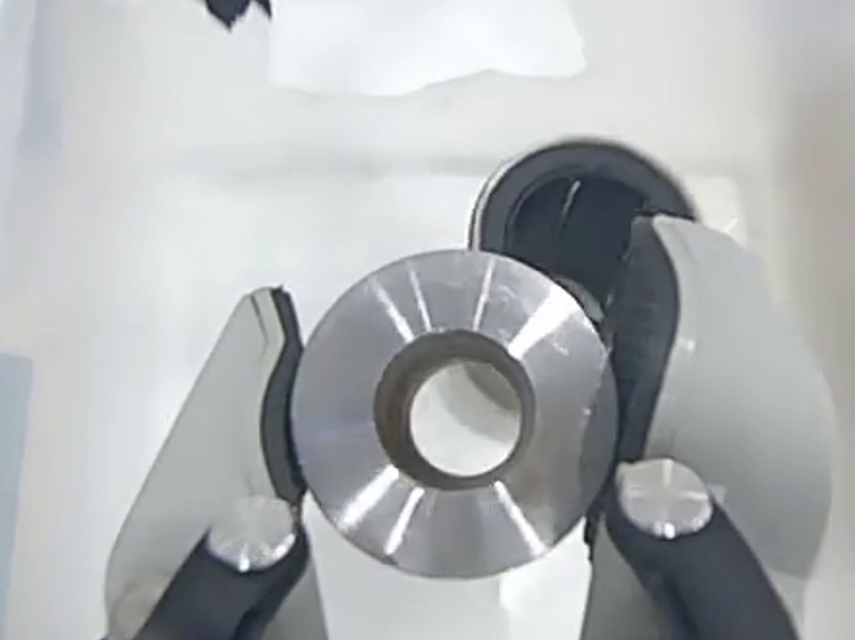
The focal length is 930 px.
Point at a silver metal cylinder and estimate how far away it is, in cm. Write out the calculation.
Location: (407, 499)
Edge pixels: (291, 413), (616, 413)
Size in pixels = 616 - 291 = 325 px
Actual size ≈ 3.8 cm
Distance from the camera = focal length · actual size / size in pixels = 930 · 3.8 / 325 = 10.9 cm
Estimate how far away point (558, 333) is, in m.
0.111
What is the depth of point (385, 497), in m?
0.106
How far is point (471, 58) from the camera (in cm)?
22.9
